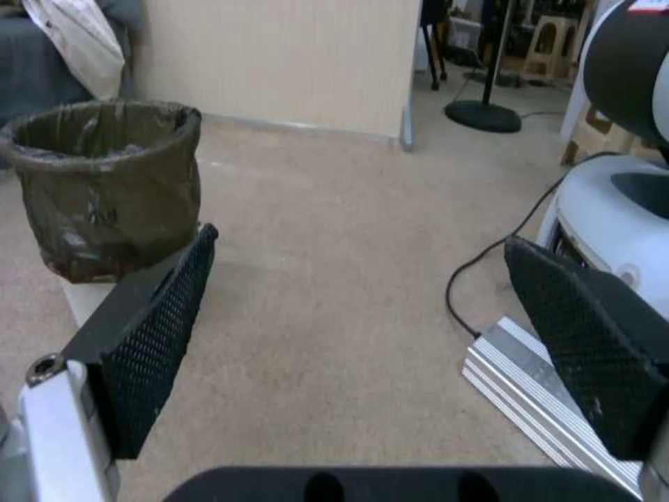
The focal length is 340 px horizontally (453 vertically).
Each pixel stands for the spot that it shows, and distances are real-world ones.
Between the point at (x=261, y=138) and the point at (x=421, y=273), what's the distance? No need to be exact. Write numbers in words.
thirty-two inches

Which is at a greater distance from the camera, the point at (x=421, y=273) or the point at (x=261, y=138)?
the point at (x=261, y=138)

Camera-to-point at (x=339, y=282) range? No need to be exact. Write numbers in words.
twenty-eight inches

How long would a straight line from the point at (x=531, y=404) to the point at (x=463, y=52) be? No need to be exact. Write numbers in words.
one hundred thirty-eight inches

Farther one, the point at (x=93, y=53) or the point at (x=463, y=52)?
the point at (x=463, y=52)

Checking: how far is the point at (x=565, y=156) from my camera right now? No need to be exact. Write numbers in words.
fifty-four inches

How far into the scene is the point at (x=531, y=404), counting from the camera? No need to be exact. Write numbers in words.
eighteen inches

